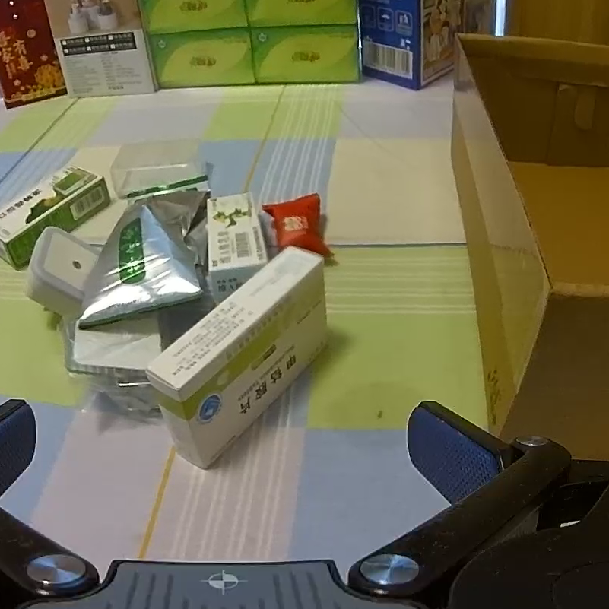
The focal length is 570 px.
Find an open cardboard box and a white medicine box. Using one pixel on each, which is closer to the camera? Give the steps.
Open cardboard box: pixel (604, 230), depth ≈ 40.9 cm
White medicine box: pixel (247, 352), depth ≈ 30.0 cm
Compare the depths: 30.0 < 40.9
Closer to the camera: white medicine box
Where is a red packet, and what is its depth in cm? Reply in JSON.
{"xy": [298, 224], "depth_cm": 43.9}
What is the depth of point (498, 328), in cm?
29.2
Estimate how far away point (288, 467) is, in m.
0.305
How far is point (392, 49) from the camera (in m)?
0.634
